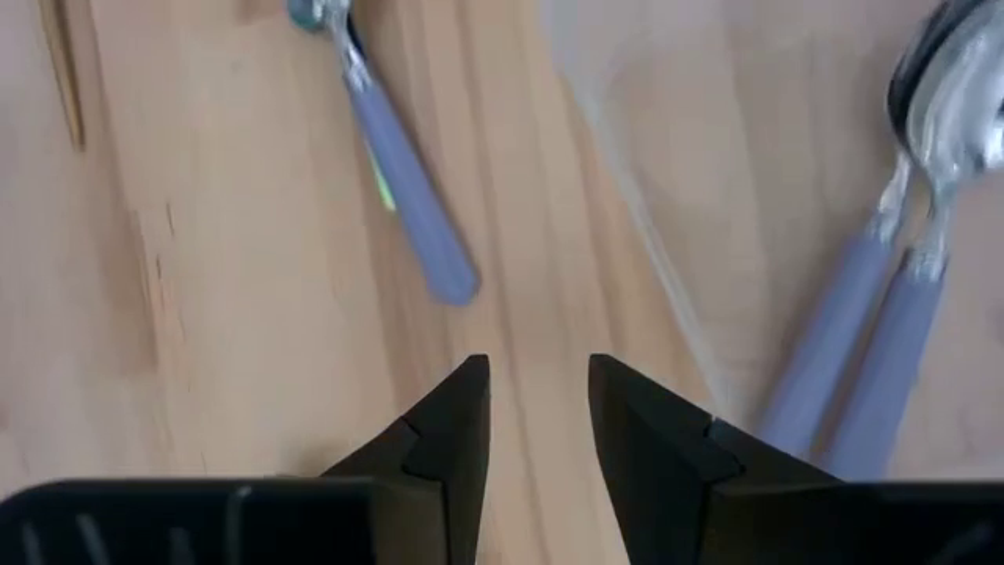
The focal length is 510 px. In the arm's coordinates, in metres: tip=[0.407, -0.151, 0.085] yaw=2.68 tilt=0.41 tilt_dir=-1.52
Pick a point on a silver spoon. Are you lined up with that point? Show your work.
Silver spoon: pixel (953, 118)
Going straight down, the gripper lands at: (572, 333)
Gap right in the image ≈ 0.111 m
Gap up in the image ≈ 0.068 m
Image right, in the arm's axes = (cos(yaw), sin(yaw)) = (cos(2.68), sin(2.68)) = (-0.895, 0.445)
Image up, in the arm's axes = (-sin(yaw), cos(yaw)) = (-0.445, -0.895)
Move = gap right · image right + gap up · image up = 0.111 · (-0.895, 0.445) + 0.068 · (-0.445, -0.895) = (-0.130, -0.011) m
New position = tip + move = (0.407, -0.151) + (-0.130, -0.011) = (0.277, -0.162) m
Length of the move = √((-0.130)² + (-0.011)²) = 0.130 m
Lined up (within 0.02 m)? 0.130 ≥ 0.02, so no
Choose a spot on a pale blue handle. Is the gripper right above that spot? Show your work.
Pale blue handle: pixel (810, 379)
Going straight down, the gripper lands at: (572, 333)
Gap right in the image ≈ 0.077 m
Gap up in the image ≈ -0.012 m
Image right, in the arm's axes = (cos(yaw), sin(yaw)) = (cos(2.68), sin(2.68)) = (-0.895, 0.445)
Image up, in the arm's axes = (-sin(yaw), cos(yaw)) = (-0.445, -0.895)
Move = gap right · image right + gap up · image up = 0.077 · (-0.895, 0.445) + (-0.012) · (-0.445, -0.895) = (-0.064, 0.045) m
New position = tip + move = (0.407, -0.151) + (-0.064, 0.045) = (0.343, -0.106) m
Length of the move = √((-0.064)² + 0.045²) = 0.078 m
Lined up (within 0.02 m)? 0.078 ≥ 0.02, so no
